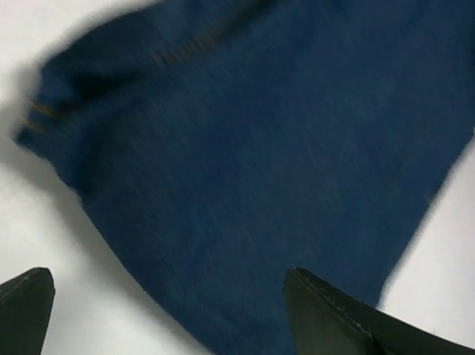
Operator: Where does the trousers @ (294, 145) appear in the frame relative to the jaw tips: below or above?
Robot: above
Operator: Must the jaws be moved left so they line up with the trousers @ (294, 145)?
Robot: no
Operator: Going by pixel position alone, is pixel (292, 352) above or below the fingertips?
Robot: below
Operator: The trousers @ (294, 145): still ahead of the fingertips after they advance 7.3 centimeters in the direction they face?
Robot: yes
